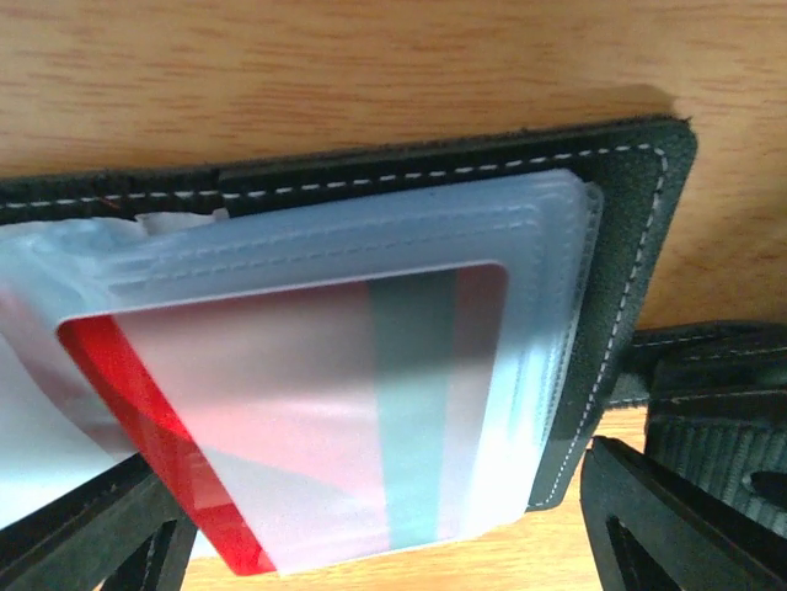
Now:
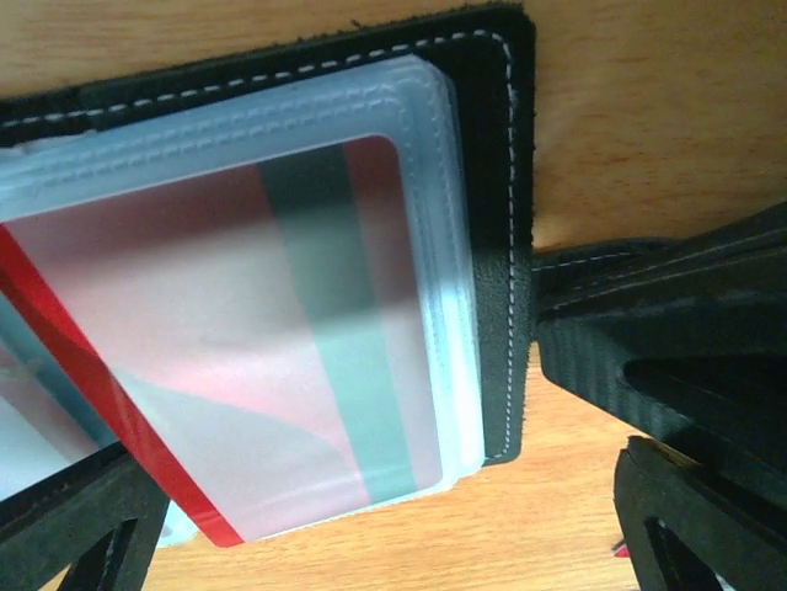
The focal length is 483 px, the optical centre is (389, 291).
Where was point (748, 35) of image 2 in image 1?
out of view
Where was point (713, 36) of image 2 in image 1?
out of view
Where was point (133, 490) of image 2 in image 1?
on the gripper
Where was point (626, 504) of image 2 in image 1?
on the gripper
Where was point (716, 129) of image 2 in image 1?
out of view
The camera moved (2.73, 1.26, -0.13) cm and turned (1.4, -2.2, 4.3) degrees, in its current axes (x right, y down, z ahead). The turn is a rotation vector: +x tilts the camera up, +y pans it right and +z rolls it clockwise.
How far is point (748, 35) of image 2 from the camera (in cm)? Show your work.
Same point in image 1: out of view, so can't triangulate
Depth by eye ≈ 6.7 cm
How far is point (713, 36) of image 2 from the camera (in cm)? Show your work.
Same point in image 1: out of view, so can't triangulate
Depth by eye ≈ 6.6 cm
